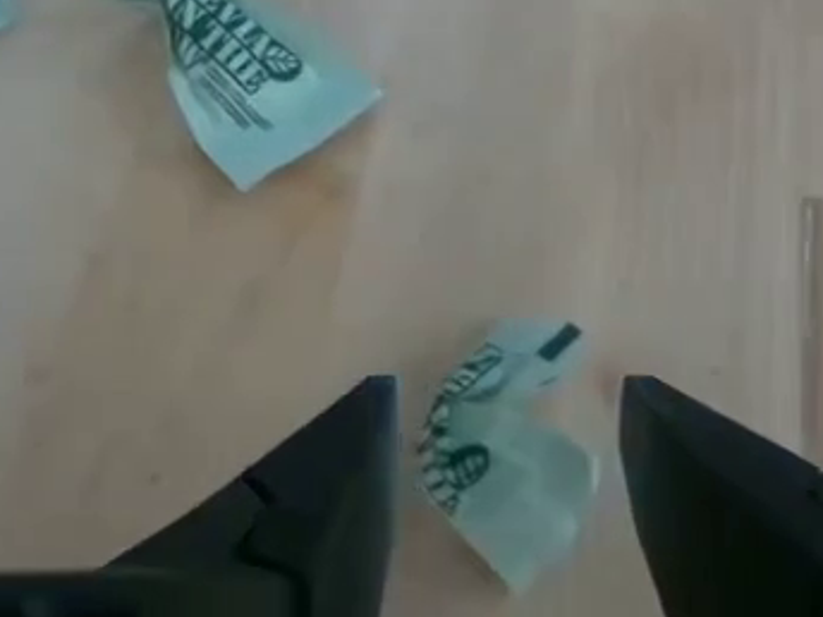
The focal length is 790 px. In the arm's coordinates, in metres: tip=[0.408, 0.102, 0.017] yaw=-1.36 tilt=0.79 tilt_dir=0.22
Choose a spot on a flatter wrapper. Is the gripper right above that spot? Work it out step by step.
Flatter wrapper: pixel (247, 70)
Spot straight below the gripper: (523, 435)
Offset right in the picture ≈ -0.052 m
Offset up in the picture ≈ 0.074 m
Picture right, in the arm's axes = (cos(yaw), sin(yaw)) = (cos(-1.36), sin(-1.36)) = (0.209, -0.978)
Picture up, in the arm's axes = (-sin(yaw), cos(yaw)) = (0.978, 0.209)
Move = offset right × picture right + offset up × picture up = -0.052 × (0.209, -0.978) + 0.074 × (0.978, 0.209) = (0.062, 0.066) m
Goal = tip + move = (0.408, 0.102) + (0.062, 0.066) = (0.470, 0.168) m
Length of the move = √(0.062² + 0.066²) = 0.091 m
Lined up (within 0.02 m)? 0.091 ≥ 0.02, so no
